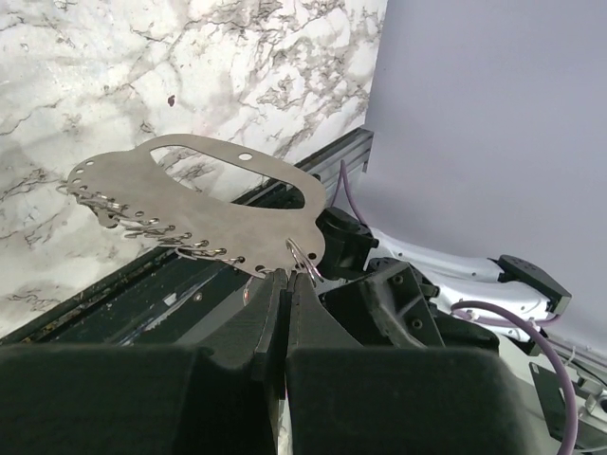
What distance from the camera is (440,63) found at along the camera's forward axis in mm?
632

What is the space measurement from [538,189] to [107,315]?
0.684 m

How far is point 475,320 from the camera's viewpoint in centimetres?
41.4

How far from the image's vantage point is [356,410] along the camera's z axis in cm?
3.0

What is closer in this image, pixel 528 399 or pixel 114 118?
pixel 114 118

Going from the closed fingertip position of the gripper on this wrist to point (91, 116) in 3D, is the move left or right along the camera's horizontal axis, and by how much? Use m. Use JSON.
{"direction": "left", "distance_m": 0.150}

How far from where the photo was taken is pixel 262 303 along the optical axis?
10.5cm

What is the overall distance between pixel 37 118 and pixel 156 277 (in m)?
0.201

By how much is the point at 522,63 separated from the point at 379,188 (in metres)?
0.341

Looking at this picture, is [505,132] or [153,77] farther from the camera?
[505,132]

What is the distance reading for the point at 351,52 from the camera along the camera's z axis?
1.853 ft

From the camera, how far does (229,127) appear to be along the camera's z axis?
0.400 metres

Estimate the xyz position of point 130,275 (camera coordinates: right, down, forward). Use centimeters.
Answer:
(-17.4, 4.3, 36.5)

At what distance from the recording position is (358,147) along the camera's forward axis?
73.6cm

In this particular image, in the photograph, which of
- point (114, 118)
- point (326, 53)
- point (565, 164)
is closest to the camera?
point (114, 118)

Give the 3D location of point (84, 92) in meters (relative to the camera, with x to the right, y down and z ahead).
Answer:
(-0.155, -0.098, 0.257)

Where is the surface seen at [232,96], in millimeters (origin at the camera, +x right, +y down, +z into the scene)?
(-77, -141, 385)

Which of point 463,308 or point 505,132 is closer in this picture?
point 463,308

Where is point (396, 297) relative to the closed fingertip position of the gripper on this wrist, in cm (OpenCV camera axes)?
(6.2, 2.1, 8.0)

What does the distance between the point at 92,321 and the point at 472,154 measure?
646 millimetres

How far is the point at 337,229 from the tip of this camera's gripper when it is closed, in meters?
0.345

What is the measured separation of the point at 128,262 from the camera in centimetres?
35.5

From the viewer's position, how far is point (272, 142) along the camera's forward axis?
48.3cm

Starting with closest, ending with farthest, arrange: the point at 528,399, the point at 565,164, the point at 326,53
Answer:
the point at 326,53
the point at 565,164
the point at 528,399

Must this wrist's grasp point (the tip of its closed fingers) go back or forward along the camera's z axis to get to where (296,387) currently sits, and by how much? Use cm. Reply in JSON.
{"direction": "back", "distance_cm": 11.8}

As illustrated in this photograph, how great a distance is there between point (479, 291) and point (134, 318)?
1.262 ft

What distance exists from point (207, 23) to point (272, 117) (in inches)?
5.95
